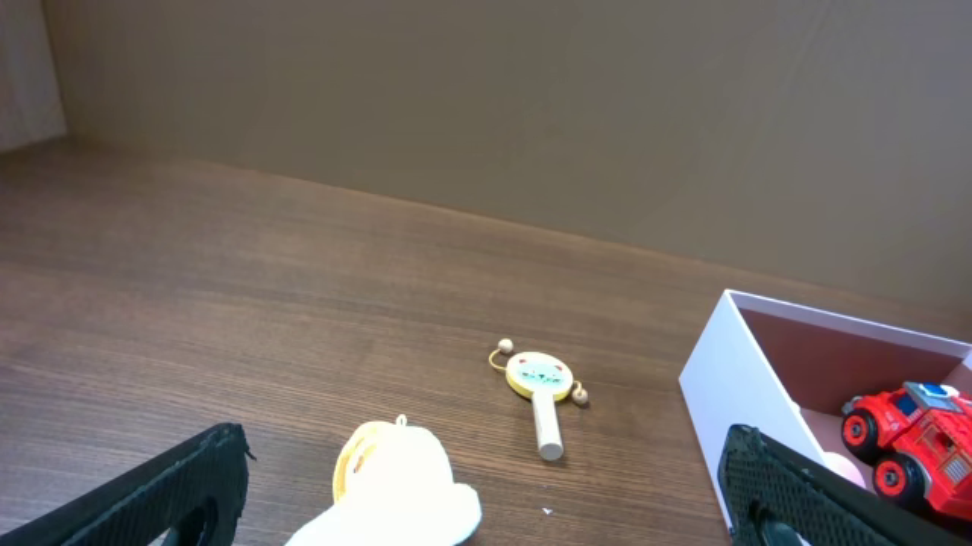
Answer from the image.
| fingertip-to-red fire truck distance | 38.4 centimeters |
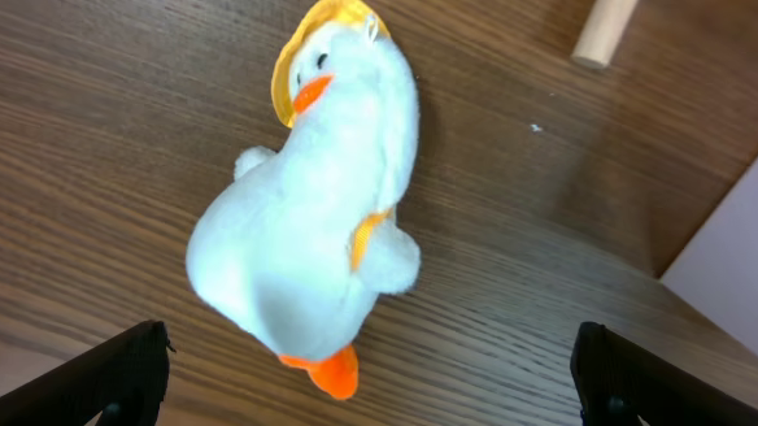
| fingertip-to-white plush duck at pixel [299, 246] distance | 4.9 centimeters |
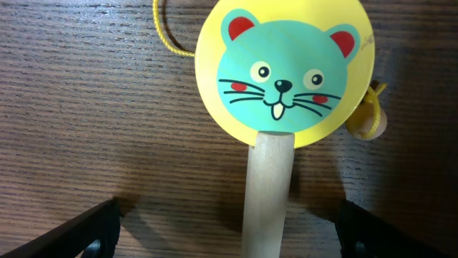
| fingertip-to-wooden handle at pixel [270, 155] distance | 3.7 centimeters |
